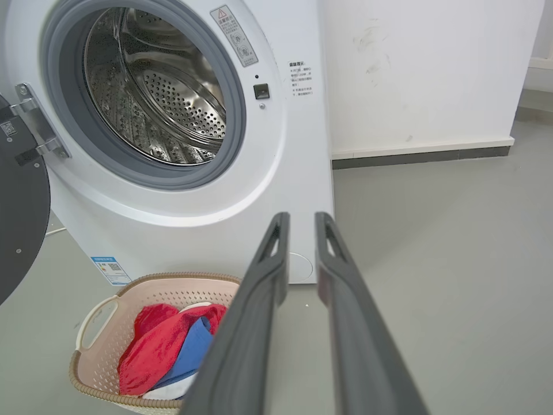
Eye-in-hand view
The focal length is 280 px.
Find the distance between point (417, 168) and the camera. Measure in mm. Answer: around 1036 mm
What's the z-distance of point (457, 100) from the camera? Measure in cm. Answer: around 91.3 cm
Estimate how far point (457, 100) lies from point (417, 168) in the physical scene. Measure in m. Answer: around 0.265 m
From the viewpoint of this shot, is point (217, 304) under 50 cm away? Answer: no
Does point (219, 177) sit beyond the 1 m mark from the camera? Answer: no
